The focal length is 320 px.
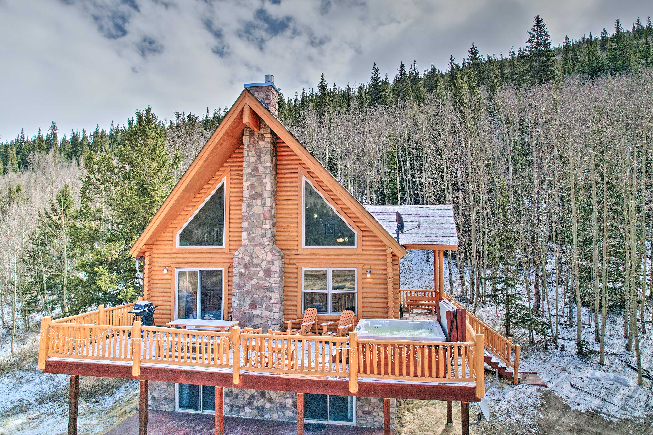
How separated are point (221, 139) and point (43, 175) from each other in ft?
140

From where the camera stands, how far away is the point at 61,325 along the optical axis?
7.06 m

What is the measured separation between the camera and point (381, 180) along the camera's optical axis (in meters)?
29.0

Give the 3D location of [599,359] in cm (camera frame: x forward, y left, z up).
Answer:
(1213, -1039, -543)

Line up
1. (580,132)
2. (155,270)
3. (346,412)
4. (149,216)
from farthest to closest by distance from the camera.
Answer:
(149,216), (580,132), (155,270), (346,412)

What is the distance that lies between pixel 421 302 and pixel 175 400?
28.2 ft

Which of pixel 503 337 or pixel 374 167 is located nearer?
pixel 503 337

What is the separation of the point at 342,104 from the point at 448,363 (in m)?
41.3

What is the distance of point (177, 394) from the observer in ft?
28.9

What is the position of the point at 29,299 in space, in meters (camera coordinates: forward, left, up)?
(20.02, 18.71, -5.20)

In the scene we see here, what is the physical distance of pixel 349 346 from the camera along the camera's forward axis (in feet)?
19.5

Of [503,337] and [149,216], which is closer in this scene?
[503,337]

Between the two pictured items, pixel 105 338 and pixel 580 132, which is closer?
pixel 105 338

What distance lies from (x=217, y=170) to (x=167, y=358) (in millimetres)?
5216

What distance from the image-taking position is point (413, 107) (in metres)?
34.1

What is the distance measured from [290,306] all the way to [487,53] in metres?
54.3

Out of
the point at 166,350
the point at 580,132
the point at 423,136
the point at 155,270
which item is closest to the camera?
the point at 166,350

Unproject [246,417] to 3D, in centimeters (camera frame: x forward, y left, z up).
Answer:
(818, 206, -516)

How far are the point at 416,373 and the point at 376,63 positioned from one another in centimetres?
5014

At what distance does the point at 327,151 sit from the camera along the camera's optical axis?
3120 cm

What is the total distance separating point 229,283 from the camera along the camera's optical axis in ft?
30.5

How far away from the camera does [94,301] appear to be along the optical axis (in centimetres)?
1634

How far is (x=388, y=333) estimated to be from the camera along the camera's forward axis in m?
7.97
